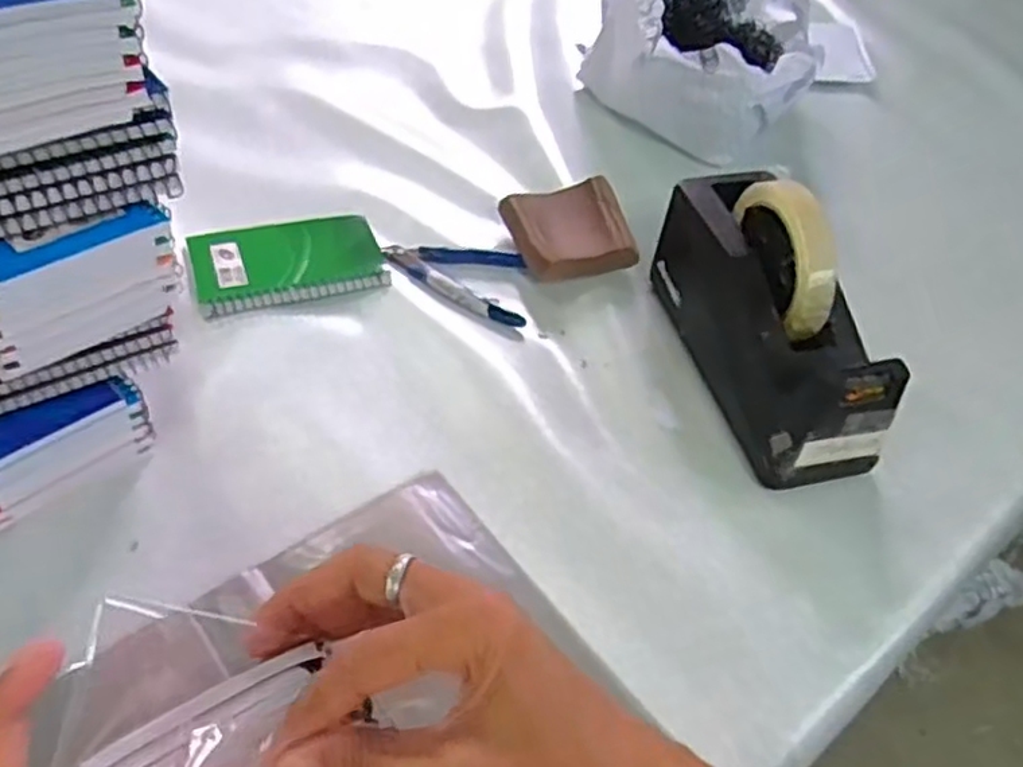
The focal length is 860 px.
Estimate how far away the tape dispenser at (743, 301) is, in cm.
54.3
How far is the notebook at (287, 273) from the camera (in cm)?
60.8
